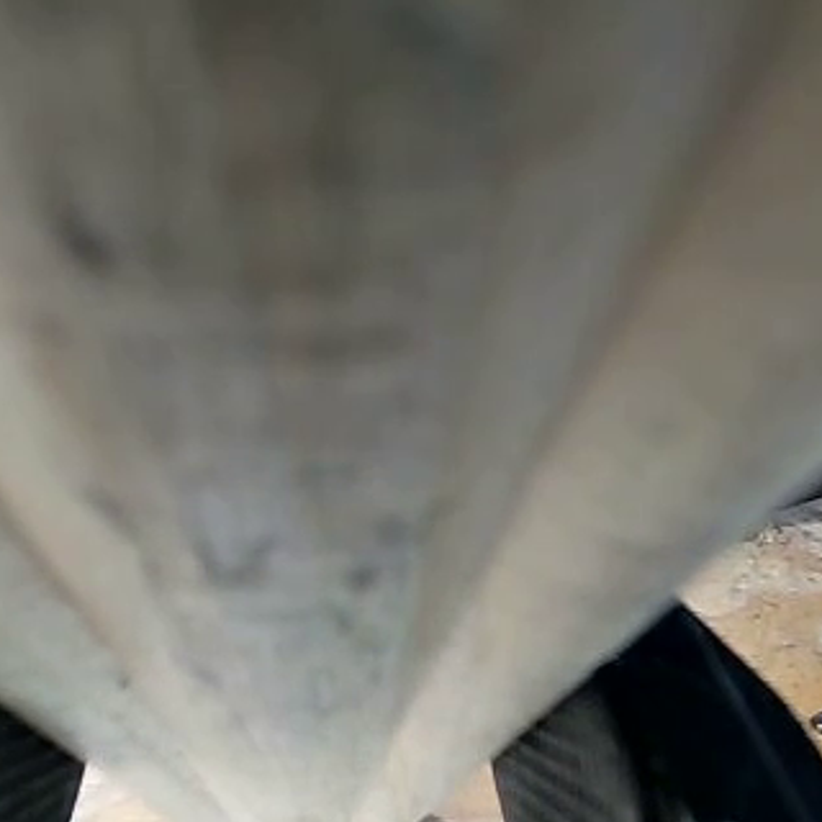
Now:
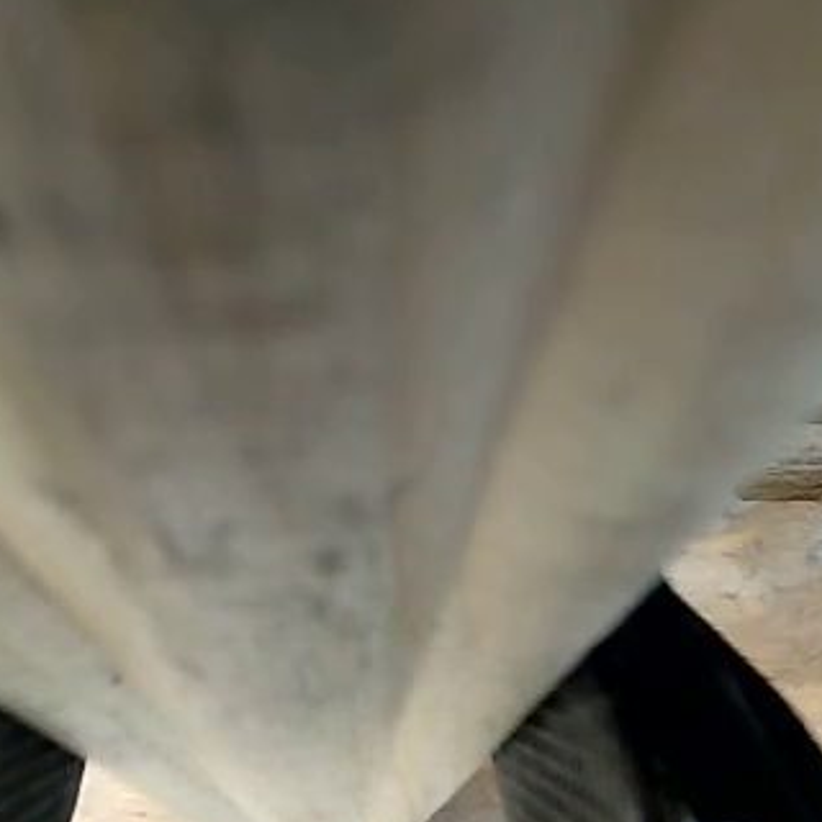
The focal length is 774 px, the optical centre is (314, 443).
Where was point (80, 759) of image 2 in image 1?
on the gripper
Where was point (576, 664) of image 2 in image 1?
on the gripper
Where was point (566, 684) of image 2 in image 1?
on the gripper
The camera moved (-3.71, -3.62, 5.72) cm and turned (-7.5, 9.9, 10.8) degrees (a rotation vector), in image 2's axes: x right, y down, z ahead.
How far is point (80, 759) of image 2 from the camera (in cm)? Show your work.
Same point in image 1: it moves with the camera, so can't triangulate
Estimated depth: about 7.6 cm
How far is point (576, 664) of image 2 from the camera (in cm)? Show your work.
Same point in image 1: it moves with the camera, so can't triangulate
Estimated depth: about 6.3 cm
